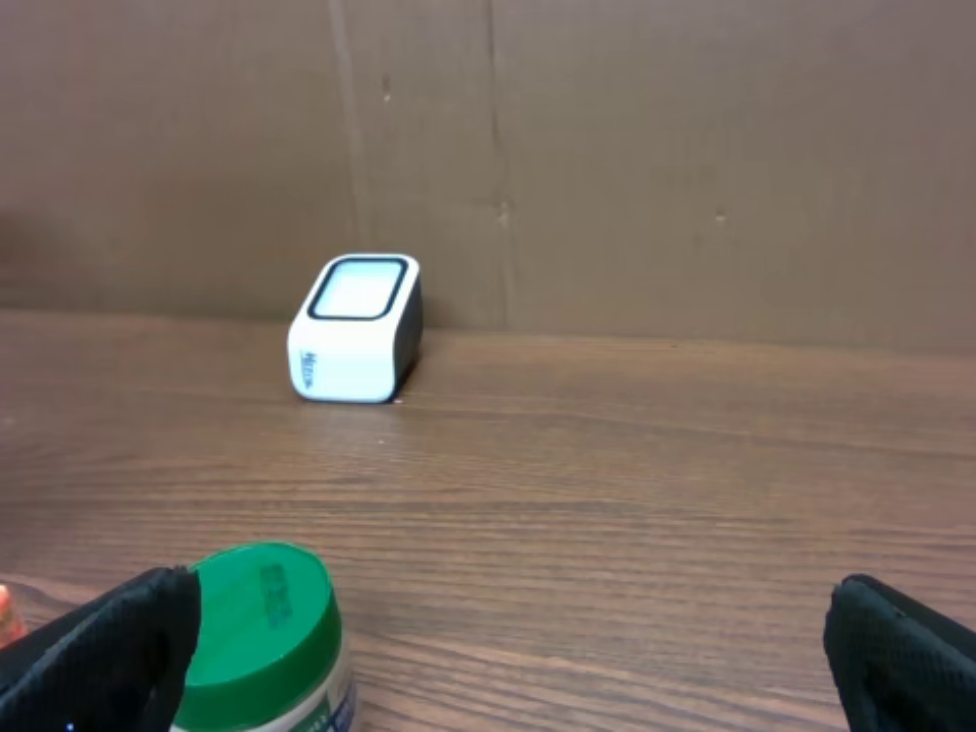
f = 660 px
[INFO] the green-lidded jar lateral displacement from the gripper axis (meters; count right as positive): -0.080
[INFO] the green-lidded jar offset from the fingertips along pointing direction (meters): 0.079
